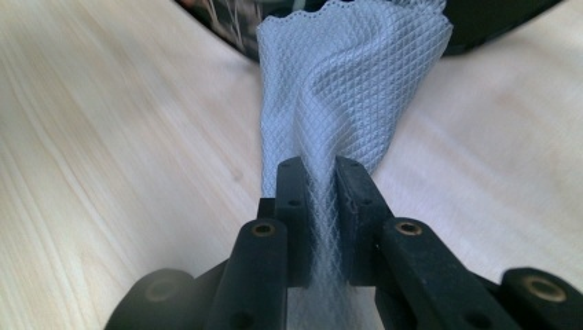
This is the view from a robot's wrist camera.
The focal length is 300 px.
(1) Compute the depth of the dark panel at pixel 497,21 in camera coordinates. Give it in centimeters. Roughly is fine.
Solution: 12 centimeters.
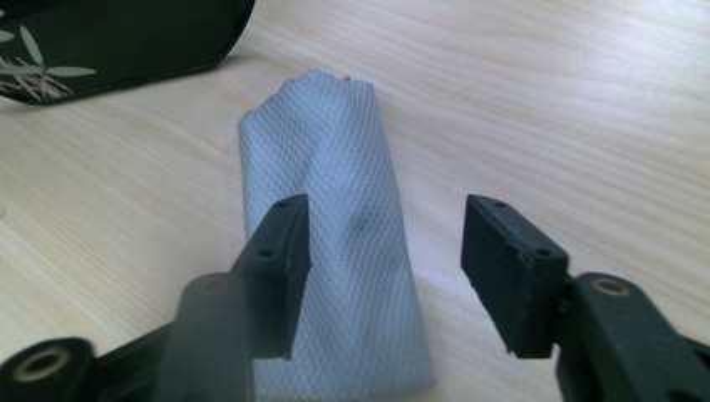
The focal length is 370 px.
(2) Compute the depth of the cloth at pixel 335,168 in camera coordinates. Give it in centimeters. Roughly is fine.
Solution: 15 centimeters.
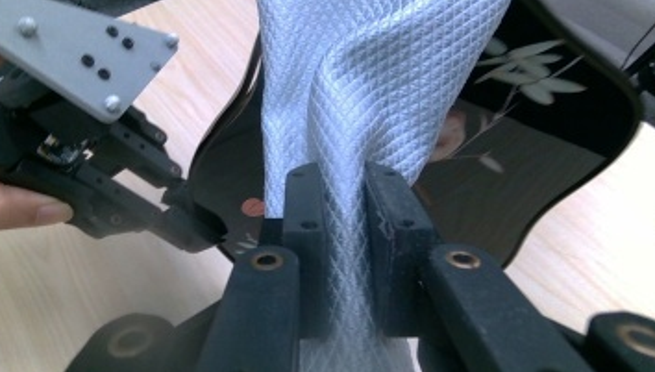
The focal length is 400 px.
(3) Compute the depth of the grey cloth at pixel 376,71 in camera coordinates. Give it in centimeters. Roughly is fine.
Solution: 10 centimeters.
